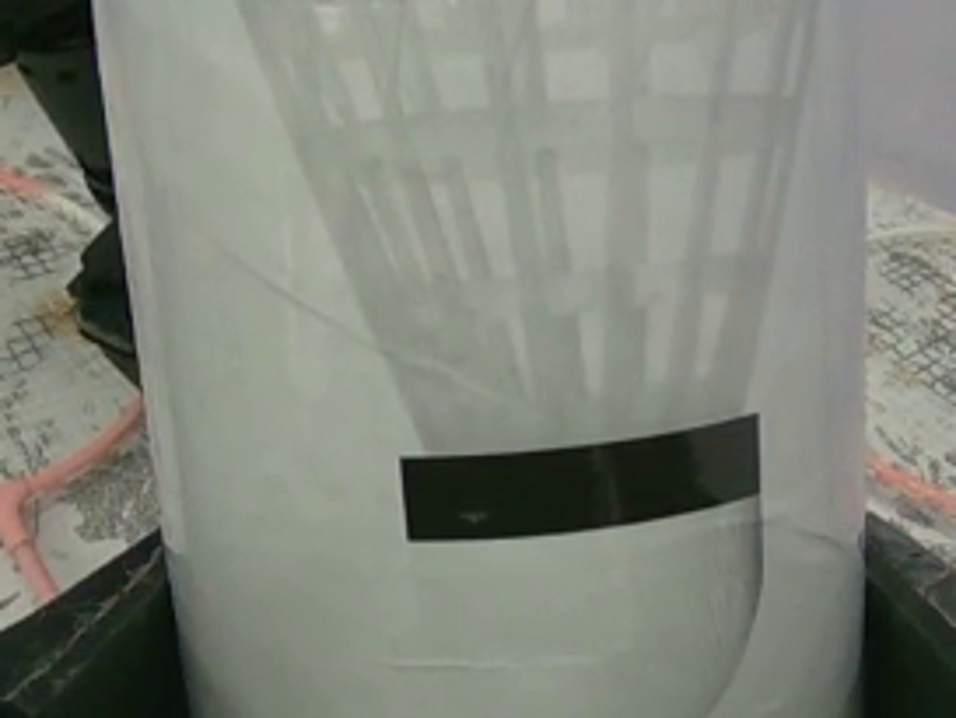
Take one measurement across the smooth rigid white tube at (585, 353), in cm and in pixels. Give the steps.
Real size: about 5.4 cm
Edges: (146, 362), (860, 349)
Apparent size = sqrt((860 - 146)^2 + (362 - 349)^2) = 714 px
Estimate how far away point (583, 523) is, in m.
0.093
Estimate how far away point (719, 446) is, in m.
0.096
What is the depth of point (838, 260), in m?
0.104
